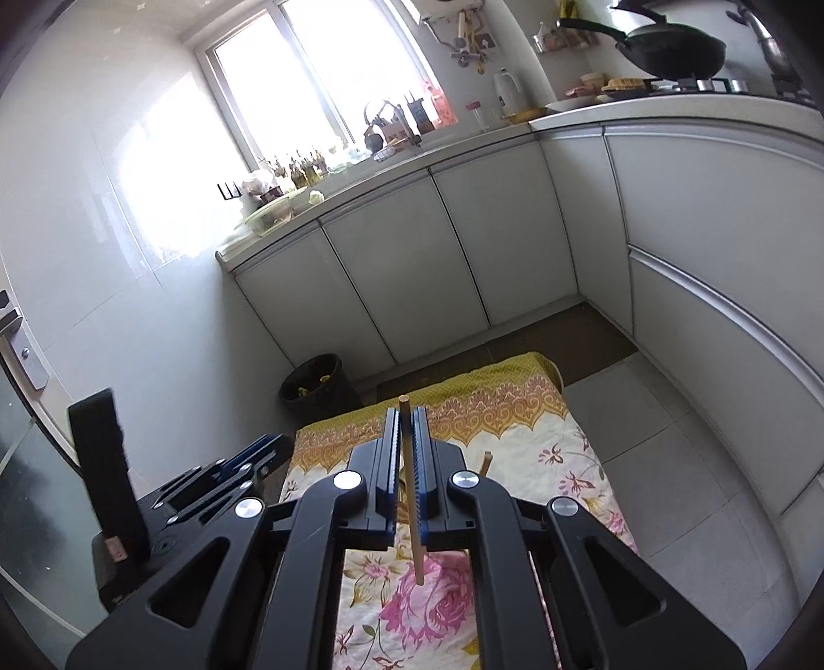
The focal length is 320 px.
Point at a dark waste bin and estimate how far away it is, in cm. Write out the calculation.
Position in the image: (333, 396)
Endpoints: (286, 408), (347, 377)
Size in the image = √((347 - 286)² + (408 - 377)²) = 68 px
Actual size ≈ 23.3 cm
Depth = focal length × actual size / size in the image = 320 × 23.3 / 68 = 109.6 cm
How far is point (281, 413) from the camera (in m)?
1.061
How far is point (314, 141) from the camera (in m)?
1.367
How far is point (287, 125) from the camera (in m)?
1.326
